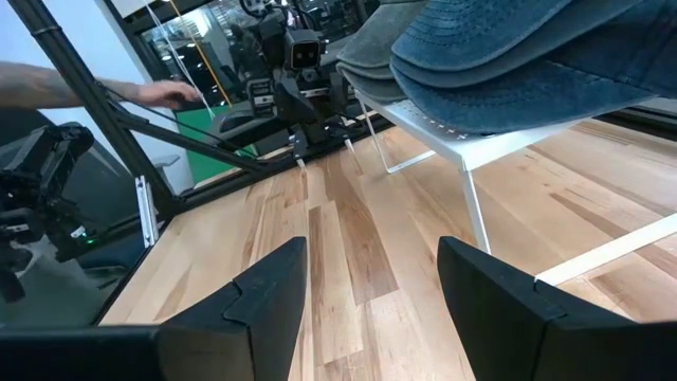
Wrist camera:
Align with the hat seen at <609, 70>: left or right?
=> It's right for the hat seen at <609, 70>.
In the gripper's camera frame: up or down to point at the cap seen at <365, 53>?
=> Up.
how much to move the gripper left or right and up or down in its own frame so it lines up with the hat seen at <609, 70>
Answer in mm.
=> Move the gripper 132 millimetres to the right and 52 millimetres up.
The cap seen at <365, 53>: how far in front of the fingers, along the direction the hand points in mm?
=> About 297 millimetres along the axis.
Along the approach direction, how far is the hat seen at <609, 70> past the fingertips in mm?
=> I'd say 99 millimetres.
